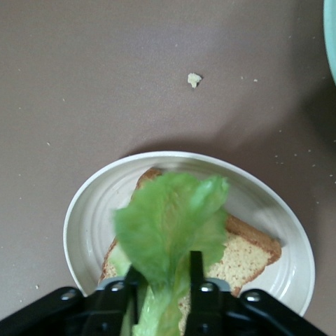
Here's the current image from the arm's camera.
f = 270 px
Question: What move in the gripper's own frame would carry the fingertips to the beige plate at x=89, y=224? In centimeters, please. Use signs: + is right and up and forward.
Answer: [-7, 0, 7]

Question: distance gripper fingertips→the crumb at x=193, y=80? In centimeters, please.
Answer: 12

Question: Distance of the lettuce leaf at x=169, y=227 from the lens? In centimeters, please.
Answer: 14

